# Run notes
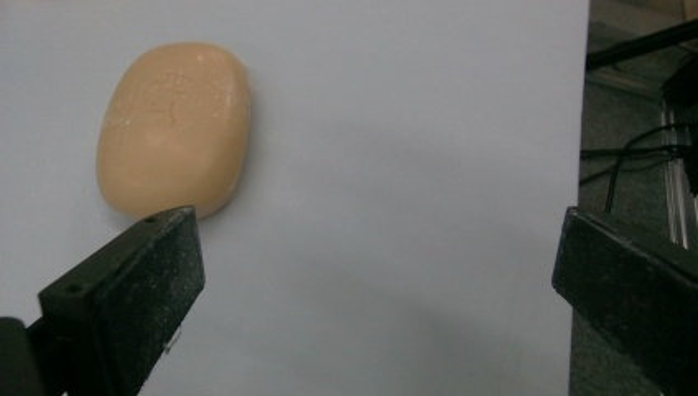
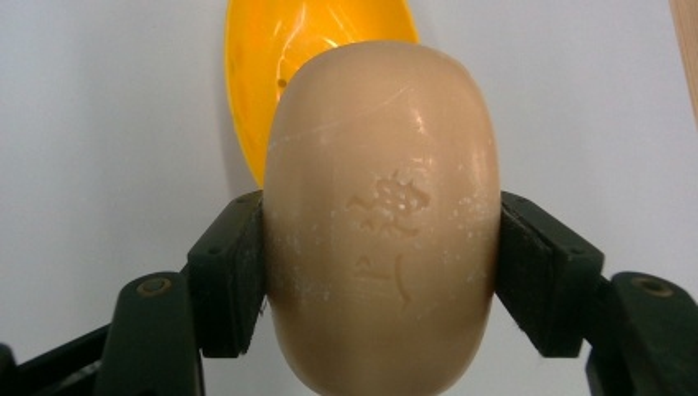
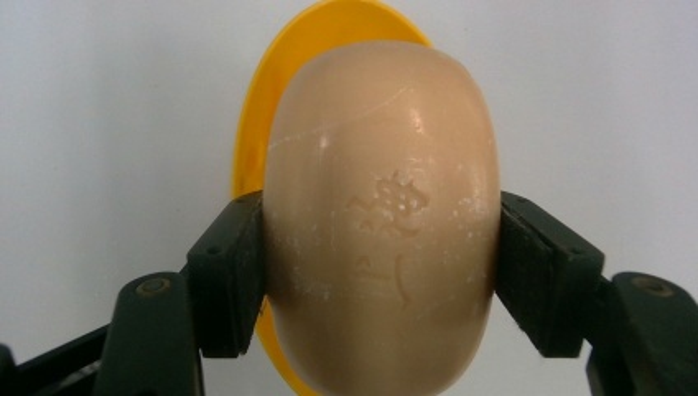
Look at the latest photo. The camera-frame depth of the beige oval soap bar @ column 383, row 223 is 75 millimeters.
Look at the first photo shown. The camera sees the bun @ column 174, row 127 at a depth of 134 millimeters.
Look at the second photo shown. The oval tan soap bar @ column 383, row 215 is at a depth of 75 millimeters.
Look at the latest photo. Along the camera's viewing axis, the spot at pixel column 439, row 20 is 161 millimeters out.
